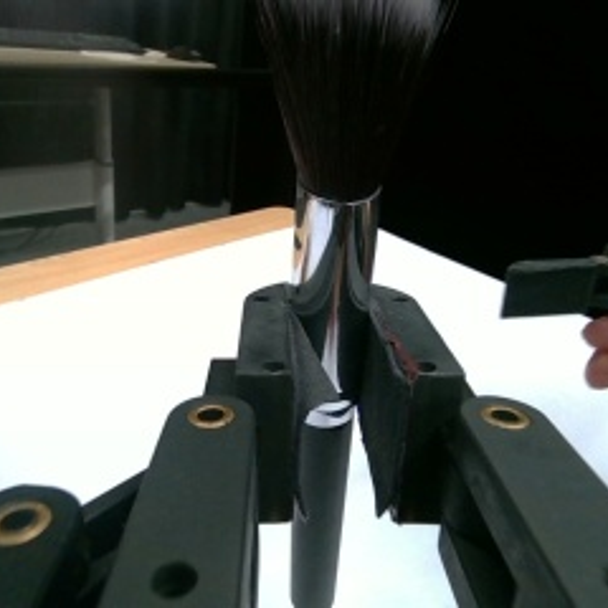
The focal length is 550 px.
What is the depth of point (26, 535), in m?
0.057
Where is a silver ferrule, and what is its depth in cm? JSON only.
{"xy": [335, 224], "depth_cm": 8.7}
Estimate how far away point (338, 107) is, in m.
0.075
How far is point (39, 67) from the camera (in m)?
1.097
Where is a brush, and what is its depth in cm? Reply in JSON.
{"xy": [348, 46], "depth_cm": 7.0}
